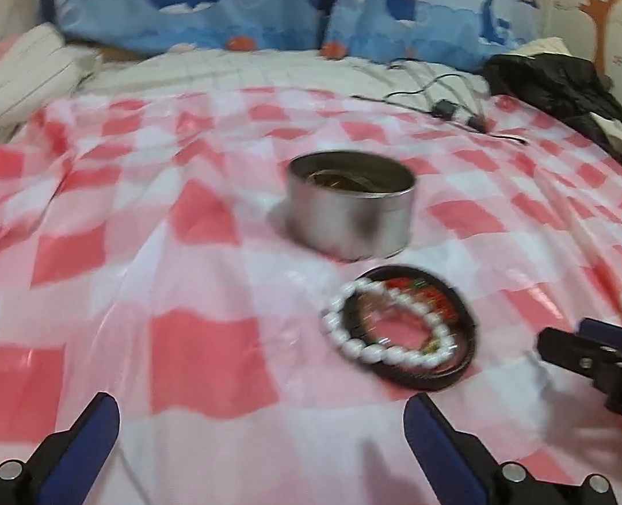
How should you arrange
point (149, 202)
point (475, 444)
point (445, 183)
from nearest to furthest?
point (475, 444) < point (149, 202) < point (445, 183)

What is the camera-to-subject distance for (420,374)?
0.158 metres

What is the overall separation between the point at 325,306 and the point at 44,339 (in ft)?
0.490

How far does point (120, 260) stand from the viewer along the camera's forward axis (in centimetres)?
18.3

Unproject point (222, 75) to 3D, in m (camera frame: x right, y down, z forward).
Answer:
(-0.180, -0.399, 0.703)

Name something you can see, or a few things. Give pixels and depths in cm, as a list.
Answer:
- striped sheet [21, 79]: 44.6 cm
- round metal tin [351, 205]: 22.4 cm

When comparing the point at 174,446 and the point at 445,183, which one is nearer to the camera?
the point at 174,446

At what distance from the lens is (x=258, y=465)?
0.347 ft

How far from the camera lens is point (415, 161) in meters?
0.386

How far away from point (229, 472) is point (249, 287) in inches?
3.86

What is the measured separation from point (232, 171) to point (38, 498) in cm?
29.8

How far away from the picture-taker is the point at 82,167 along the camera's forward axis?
29.5cm

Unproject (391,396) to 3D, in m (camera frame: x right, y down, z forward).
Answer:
(0.039, 0.065, 0.153)

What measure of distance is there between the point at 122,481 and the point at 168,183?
8.18 inches

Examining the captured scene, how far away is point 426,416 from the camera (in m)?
0.095

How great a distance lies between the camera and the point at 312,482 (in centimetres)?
10.4

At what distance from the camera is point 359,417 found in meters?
0.138

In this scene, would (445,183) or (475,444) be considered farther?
(445,183)
